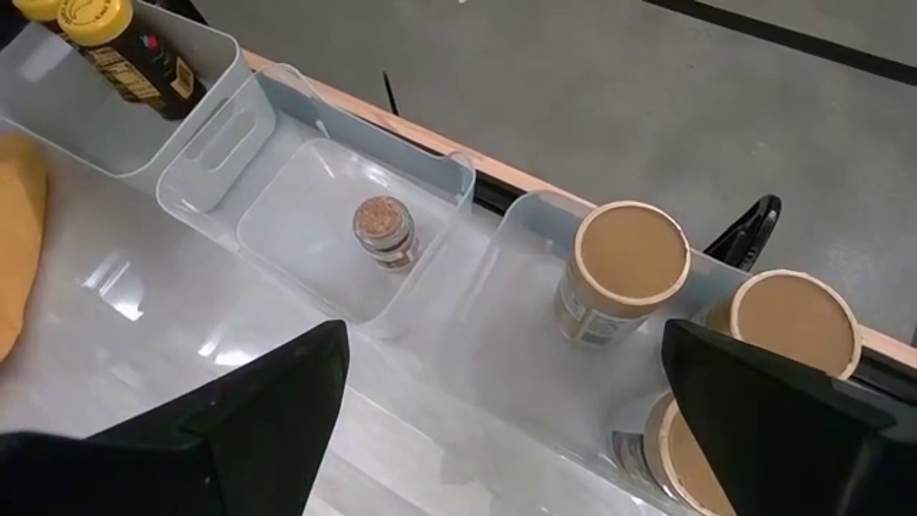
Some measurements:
### If the photo were flipped upside down, which of the yellow lid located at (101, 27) or the tan jar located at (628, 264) would end up nearer the top edge?
The tan jar.

### Which is horizontally closer to the image's left edge, the tan jar or the yellow lid?
The yellow lid.

### From the camera's view, to catch the yellow lid before it topples sideways into the tan jar, put the support on its left or right side?
Right.

### With image rows numbered from the top starting at zero, is the row number of the tan jar smaller than that of the yellow lid?
No.

